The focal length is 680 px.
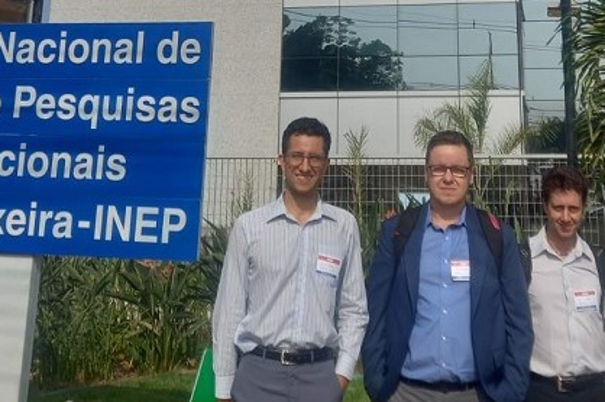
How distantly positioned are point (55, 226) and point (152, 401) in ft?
8.69

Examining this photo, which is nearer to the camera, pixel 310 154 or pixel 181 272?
pixel 310 154

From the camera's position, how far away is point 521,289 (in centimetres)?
260

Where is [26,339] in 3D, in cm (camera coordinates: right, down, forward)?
(-184, 93, 472)

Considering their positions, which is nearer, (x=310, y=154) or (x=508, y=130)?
(x=310, y=154)

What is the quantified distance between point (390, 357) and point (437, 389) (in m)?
0.22

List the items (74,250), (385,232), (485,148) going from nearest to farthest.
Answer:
(385,232)
(74,250)
(485,148)

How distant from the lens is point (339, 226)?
9.87 feet

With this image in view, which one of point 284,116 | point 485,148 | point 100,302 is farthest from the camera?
point 284,116

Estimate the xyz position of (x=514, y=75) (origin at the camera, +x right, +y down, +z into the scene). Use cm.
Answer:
(480, -283, 1537)

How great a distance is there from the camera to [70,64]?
16.1ft

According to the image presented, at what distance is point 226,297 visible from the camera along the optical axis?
114 inches

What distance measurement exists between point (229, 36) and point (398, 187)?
8.39m

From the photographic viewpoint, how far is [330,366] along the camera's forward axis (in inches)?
112

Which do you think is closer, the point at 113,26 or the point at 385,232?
the point at 385,232

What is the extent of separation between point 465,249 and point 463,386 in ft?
1.77

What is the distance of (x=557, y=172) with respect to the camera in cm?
286

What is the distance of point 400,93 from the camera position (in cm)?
1573

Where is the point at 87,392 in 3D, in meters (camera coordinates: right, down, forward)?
(-2.19, 1.97, 7.11)

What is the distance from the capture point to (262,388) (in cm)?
276

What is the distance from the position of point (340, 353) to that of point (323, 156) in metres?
0.84

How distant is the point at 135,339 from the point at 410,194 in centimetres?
424

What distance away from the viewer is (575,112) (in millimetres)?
4942
